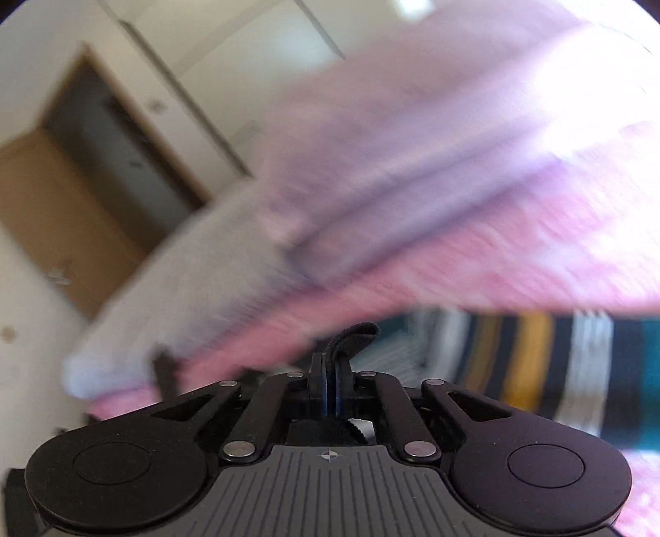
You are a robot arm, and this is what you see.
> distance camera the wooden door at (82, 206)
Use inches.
It's 64.3 in away.
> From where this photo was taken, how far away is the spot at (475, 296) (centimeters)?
Roughly 30.5 cm from the viewpoint.
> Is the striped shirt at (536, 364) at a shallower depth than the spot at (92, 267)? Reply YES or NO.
YES
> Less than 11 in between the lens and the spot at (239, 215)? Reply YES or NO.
NO
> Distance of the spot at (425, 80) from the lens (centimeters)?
The camera is 28.3 cm from the spot at (425, 80).
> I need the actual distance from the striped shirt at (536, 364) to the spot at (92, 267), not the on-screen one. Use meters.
roughly 2.246 m
